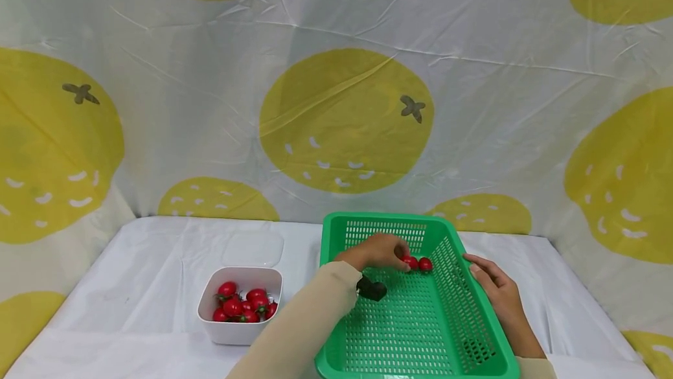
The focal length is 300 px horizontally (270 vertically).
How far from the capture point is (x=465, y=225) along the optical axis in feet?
2.422

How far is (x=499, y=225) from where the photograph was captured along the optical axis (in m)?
0.732

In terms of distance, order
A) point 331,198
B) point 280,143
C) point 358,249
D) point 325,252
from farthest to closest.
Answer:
point 331,198 > point 280,143 > point 325,252 > point 358,249

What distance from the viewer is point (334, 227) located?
597 mm

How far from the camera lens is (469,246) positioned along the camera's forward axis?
0.712 m

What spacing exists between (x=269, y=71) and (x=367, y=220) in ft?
1.158

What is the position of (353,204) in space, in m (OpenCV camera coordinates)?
(0.040, 0.040, 0.703)

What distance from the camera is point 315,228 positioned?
2.409 ft

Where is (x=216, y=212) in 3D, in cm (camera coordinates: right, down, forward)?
(-29.1, 6.3, 73.0)

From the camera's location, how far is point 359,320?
0.536m

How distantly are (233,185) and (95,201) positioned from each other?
0.864ft

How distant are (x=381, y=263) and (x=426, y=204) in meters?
0.259

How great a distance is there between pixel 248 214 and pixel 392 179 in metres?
0.353

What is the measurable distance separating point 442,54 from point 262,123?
0.334 meters

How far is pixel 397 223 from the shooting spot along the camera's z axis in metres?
0.625

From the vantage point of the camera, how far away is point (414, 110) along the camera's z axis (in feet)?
1.816

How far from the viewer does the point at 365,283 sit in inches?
18.19

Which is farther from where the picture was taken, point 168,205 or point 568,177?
point 168,205

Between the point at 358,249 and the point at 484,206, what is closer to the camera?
the point at 358,249

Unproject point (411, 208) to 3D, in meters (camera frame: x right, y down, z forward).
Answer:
(0.175, 0.050, 0.710)

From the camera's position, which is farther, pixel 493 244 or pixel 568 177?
pixel 493 244

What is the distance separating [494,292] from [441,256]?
5.35 inches

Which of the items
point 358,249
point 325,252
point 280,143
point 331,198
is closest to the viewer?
point 358,249
